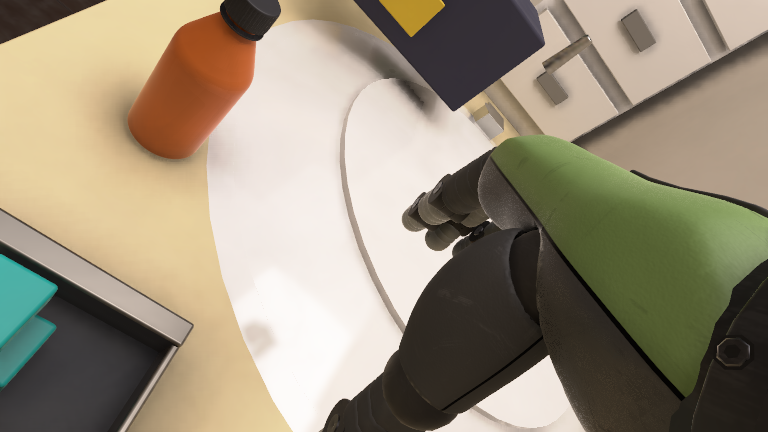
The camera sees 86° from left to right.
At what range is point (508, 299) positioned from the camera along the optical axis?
3.33 inches

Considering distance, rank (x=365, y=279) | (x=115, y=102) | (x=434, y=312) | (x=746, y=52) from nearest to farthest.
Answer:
(x=434, y=312), (x=115, y=102), (x=365, y=279), (x=746, y=52)

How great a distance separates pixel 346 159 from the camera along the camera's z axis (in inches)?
16.20

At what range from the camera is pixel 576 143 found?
40.46 inches

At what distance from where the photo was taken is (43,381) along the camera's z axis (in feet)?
0.650

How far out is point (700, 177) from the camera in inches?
28.13

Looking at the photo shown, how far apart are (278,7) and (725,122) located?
84.6cm

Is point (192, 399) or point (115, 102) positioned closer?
point (192, 399)

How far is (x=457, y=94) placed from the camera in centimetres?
55.2

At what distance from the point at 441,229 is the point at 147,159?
0.222 meters

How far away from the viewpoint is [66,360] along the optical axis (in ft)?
0.681

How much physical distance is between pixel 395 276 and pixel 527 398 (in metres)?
0.215

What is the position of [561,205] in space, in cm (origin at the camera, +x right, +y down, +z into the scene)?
(3.6, -0.2, 8.4)

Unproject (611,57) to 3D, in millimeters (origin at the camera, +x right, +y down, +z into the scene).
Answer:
(465, -324, 852)

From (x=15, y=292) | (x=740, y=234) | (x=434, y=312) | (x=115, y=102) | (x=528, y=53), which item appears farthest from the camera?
(x=528, y=53)

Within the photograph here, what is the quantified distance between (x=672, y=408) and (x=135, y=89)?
1.209 ft

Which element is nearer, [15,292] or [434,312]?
[434,312]

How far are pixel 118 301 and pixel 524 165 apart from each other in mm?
211

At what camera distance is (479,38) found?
50.0 centimetres

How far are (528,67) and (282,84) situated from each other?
0.652 metres

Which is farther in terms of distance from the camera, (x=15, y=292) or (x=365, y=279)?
(x=365, y=279)

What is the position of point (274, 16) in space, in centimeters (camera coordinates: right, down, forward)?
(-6.3, -11.4, 23.9)

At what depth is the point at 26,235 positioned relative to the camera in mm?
199
